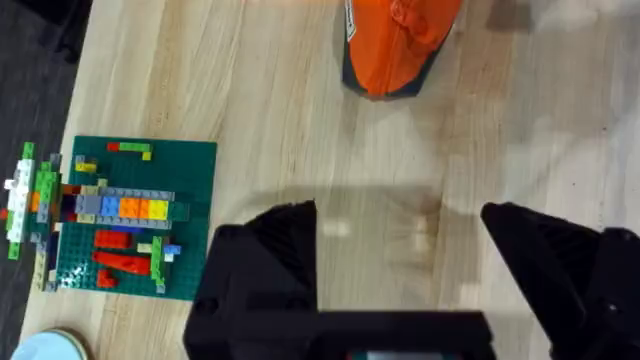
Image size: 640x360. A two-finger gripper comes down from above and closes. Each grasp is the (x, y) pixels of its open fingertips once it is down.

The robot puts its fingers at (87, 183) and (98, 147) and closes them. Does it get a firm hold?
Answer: Yes

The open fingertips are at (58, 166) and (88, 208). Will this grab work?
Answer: No

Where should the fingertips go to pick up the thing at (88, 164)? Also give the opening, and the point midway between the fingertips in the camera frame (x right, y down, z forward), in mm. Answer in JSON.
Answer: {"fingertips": [[90, 183], [99, 148]], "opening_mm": 38, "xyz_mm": [-235, -19, 385]}

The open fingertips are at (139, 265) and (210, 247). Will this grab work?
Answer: Yes

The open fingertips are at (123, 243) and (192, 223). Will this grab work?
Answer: No

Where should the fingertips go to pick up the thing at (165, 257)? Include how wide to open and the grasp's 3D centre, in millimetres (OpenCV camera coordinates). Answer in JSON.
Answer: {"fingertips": [[138, 257], [201, 249]], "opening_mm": 67, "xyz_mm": [-147, 70, 363]}

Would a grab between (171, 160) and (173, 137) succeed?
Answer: No

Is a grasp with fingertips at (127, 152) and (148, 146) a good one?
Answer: No

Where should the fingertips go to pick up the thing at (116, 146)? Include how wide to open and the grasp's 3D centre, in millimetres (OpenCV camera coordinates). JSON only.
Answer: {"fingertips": [[131, 164], [138, 134]], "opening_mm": 32, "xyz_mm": [-192, -36, 384]}

